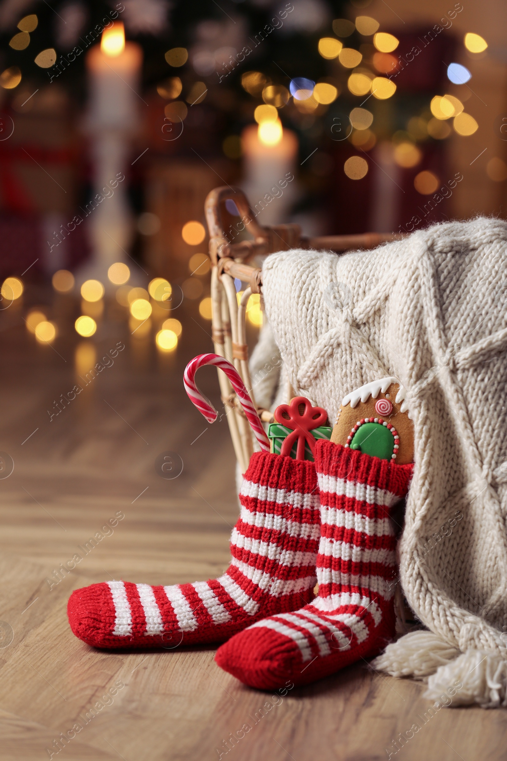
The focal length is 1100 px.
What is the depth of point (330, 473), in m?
0.915
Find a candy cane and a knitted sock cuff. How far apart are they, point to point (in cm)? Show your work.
Candy cane: pixel (236, 387), depth: about 101.2 cm
Knitted sock cuff: pixel (362, 468), depth: about 90.5 cm
Gap in the image plane: about 12.4 cm
Depth gap = 101.2 - 90.5 = 10.7 cm
Straight-line distance = sqrt(gap in the image plane^2 + depth gap^2) = sqrt(12.4^2 + 10.7^2) = 16.4 cm
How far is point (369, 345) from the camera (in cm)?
93.2
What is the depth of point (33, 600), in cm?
103.2
